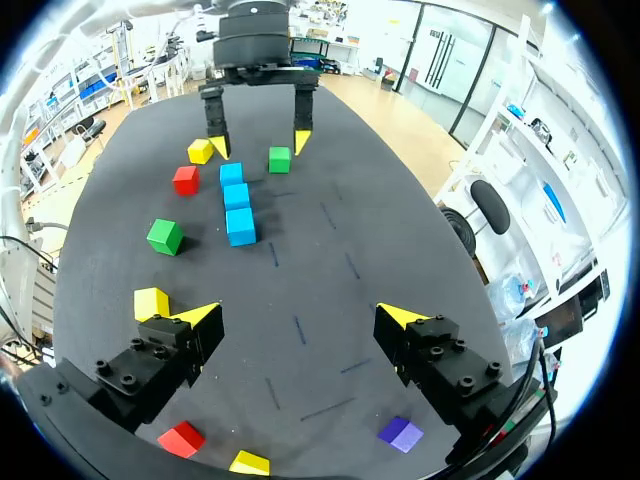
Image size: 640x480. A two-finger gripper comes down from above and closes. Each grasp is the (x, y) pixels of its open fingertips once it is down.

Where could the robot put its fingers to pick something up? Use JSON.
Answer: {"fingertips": [[172, 181], [206, 187]]}

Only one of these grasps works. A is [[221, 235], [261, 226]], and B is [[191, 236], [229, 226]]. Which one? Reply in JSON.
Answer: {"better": "A", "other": "finger_hits_object"}

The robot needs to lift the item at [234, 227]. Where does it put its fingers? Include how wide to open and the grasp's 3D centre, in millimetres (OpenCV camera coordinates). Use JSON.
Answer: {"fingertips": [[221, 235], [263, 228]], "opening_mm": 51, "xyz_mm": [-76, -2, 239]}

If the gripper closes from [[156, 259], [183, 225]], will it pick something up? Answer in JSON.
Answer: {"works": true}

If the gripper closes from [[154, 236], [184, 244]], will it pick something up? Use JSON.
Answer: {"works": true}

